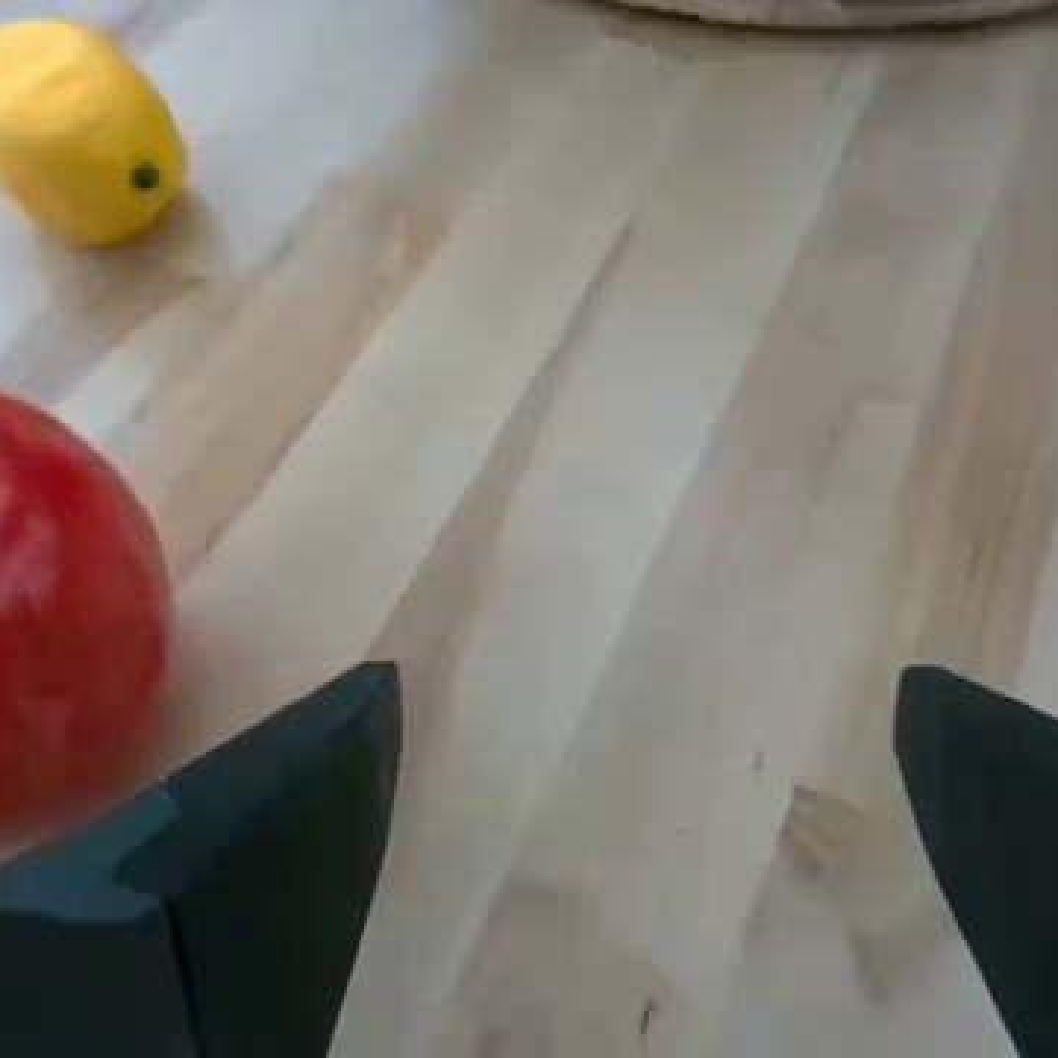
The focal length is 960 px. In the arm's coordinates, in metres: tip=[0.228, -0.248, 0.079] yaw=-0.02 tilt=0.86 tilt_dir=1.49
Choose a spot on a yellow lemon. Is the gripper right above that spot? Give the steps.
Yellow lemon: pixel (51, 107)
Going straight down, the gripper lands at: (600, 831)
Offset right in the picture ≈ -0.125 m
Offset up in the picture ≈ 0.157 m
Picture right, in the arm's axes = (cos(yaw), sin(yaw)) = (cos(-0.02), sin(-0.02)) = (1.000, -0.020)
Picture up, in the arm's axes = (-sin(yaw), cos(yaw)) = (0.020, 1.000)
Move = offset right × picture right + offset up × picture up = -0.125 × (1.000, -0.020) + 0.157 × (0.020, 1.000) = (-0.122, 0.160) m
Target = tip + move = (0.228, -0.248) + (-0.122, 0.160) = (0.106, -0.088) m
Distance to move = √((-0.122)² + 0.160²) = 0.201 m
Lined up (within 0.02 m)? 0.201 ≥ 0.02, so no
